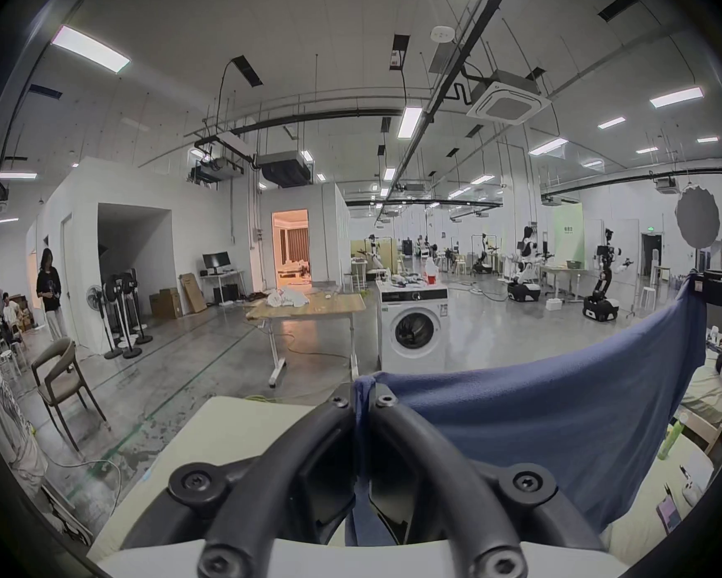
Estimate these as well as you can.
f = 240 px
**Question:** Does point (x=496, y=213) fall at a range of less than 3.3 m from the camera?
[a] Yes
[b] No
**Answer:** b

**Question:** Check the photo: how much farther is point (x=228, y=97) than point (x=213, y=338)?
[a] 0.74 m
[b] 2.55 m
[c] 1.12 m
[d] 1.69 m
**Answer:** a

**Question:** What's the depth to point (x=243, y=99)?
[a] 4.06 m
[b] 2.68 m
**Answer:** a

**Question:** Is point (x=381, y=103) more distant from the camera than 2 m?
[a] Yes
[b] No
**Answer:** a

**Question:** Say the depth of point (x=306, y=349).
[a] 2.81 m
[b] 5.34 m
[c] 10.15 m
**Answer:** a

